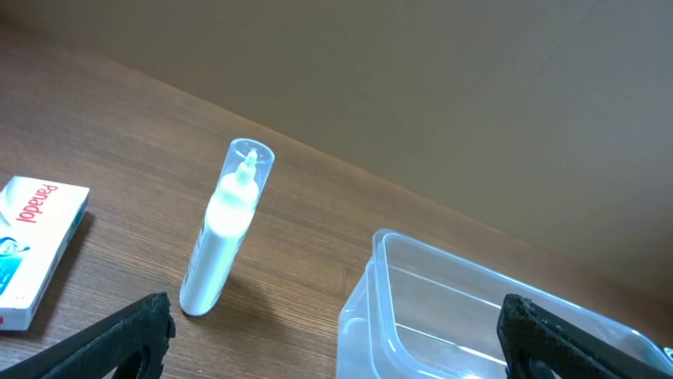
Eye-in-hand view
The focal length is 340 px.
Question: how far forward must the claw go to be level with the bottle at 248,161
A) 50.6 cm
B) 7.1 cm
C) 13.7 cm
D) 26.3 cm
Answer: C)

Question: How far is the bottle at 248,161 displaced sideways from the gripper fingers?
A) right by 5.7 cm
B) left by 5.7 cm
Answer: B)

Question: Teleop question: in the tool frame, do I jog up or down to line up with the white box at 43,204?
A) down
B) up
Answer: A)

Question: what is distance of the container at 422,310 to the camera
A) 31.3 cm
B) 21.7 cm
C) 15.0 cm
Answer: A)

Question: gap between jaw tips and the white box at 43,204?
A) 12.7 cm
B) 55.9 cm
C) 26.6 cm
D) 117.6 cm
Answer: C)

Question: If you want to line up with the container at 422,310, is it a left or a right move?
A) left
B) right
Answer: B)

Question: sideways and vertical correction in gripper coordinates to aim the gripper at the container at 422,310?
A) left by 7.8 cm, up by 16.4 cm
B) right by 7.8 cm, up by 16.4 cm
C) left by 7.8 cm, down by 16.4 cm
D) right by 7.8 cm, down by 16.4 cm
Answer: D)

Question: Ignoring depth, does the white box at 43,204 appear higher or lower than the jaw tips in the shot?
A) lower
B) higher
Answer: B)

